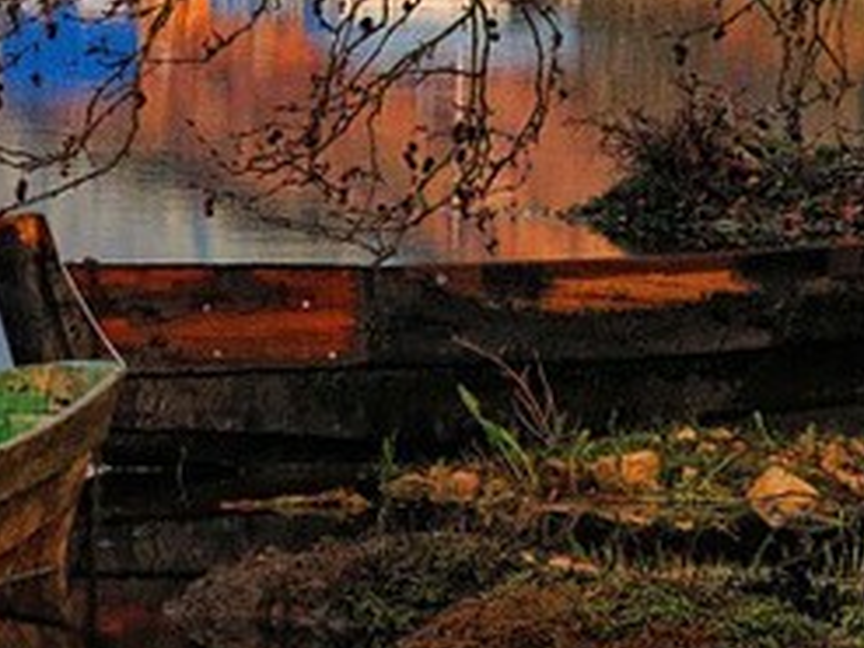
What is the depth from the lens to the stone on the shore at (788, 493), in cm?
1472.7
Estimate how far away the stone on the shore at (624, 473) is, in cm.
1503.1
